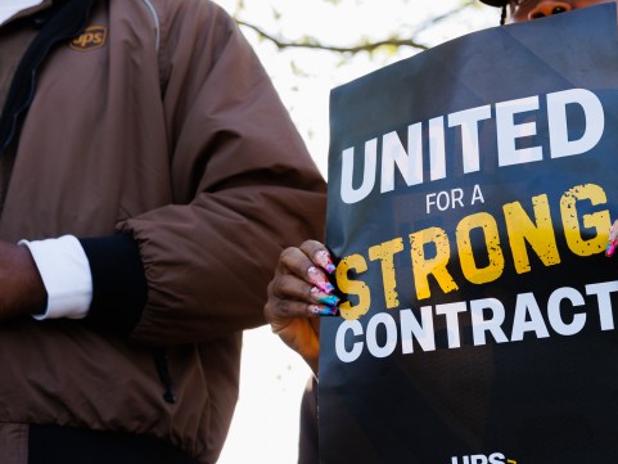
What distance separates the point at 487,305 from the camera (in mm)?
1963

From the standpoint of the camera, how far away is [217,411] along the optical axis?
265cm

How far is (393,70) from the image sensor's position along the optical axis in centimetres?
225

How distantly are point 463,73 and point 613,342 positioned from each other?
560 mm

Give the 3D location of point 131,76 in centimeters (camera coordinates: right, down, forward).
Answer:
(-40, -35, 277)

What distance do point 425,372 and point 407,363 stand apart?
4cm

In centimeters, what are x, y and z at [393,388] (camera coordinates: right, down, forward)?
(14, 26, 204)

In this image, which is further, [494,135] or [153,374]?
[153,374]

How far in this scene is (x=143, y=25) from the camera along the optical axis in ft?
9.40

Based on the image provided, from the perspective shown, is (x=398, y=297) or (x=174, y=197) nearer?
(x=398, y=297)

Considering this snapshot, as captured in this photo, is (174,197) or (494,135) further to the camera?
(174,197)

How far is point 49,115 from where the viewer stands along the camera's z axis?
2.67 meters

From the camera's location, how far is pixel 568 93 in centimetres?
200

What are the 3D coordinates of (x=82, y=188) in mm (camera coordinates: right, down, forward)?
(-480, -93, 2627)

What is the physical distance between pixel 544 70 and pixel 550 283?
37 cm

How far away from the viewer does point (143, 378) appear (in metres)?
2.46

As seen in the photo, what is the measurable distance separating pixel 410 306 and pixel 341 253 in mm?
196

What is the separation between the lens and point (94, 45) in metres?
2.82

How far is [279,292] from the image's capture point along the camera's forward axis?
2.23 meters

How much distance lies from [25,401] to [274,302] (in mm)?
534

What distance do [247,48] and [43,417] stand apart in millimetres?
1031
